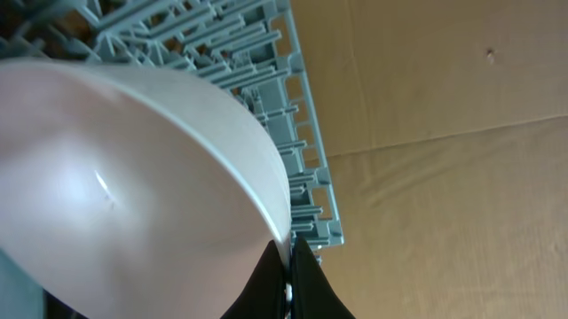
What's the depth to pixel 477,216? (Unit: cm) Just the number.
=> 48.9
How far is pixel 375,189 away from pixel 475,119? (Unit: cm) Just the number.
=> 20.0
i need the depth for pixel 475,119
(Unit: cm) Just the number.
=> 46.1
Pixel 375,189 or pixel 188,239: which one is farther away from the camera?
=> pixel 375,189
